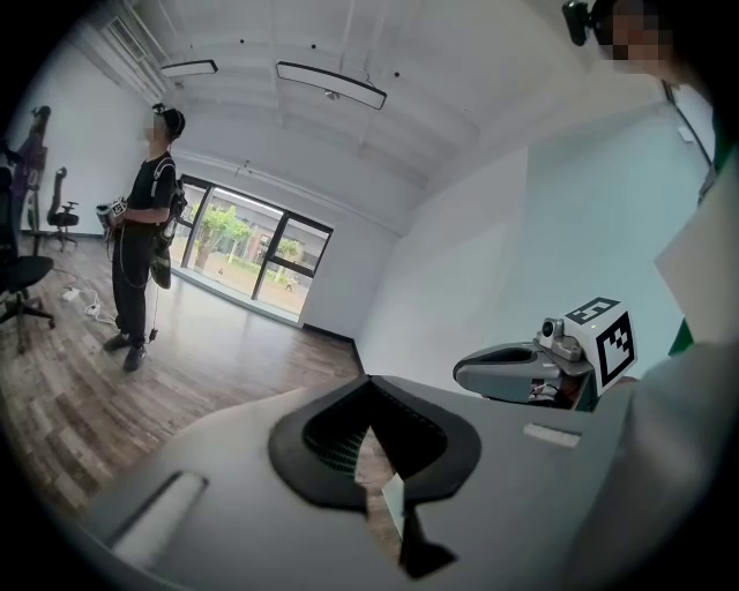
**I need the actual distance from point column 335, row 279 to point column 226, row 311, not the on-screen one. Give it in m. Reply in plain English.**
Roughly 1.62m in a straight line.

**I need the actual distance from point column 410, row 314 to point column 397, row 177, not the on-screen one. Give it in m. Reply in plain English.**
Roughly 2.38m in a straight line.

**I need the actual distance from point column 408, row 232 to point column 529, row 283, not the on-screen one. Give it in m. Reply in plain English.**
Roughly 2.05m in a straight line.

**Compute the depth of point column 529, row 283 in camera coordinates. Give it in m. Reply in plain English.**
0.67m.

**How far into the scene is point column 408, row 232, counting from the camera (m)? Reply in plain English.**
Approximately 2.52m.

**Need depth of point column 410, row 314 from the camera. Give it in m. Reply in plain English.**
Its depth is about 1.58m.

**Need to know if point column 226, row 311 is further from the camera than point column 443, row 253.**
yes

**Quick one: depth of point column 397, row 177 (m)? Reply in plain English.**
The depth is 2.61m.

